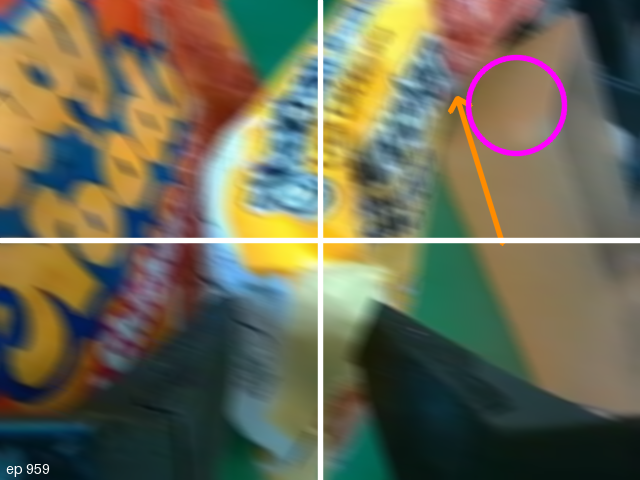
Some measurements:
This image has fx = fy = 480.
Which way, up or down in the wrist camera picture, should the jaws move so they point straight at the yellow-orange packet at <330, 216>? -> up
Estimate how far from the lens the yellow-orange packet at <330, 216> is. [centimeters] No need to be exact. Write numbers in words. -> ten centimetres
